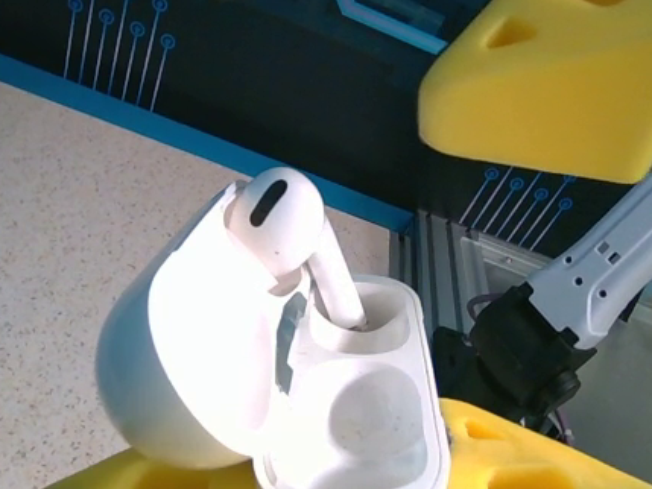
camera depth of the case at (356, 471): 0.070 metres
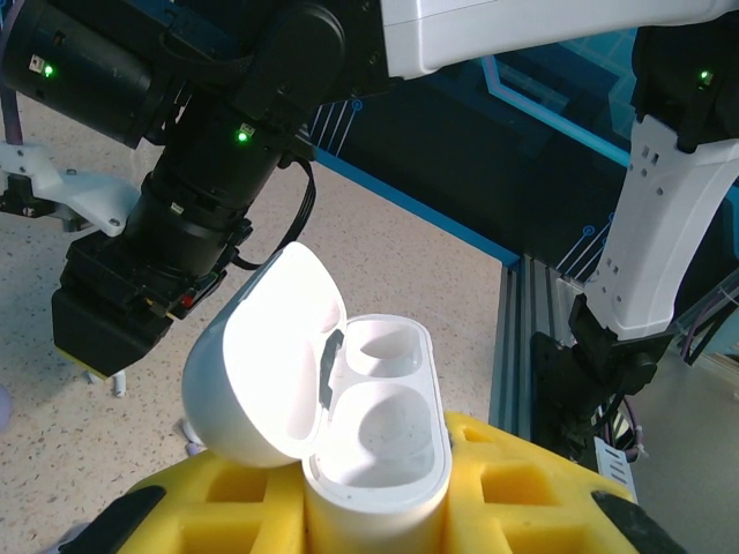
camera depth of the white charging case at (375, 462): 0.065 metres
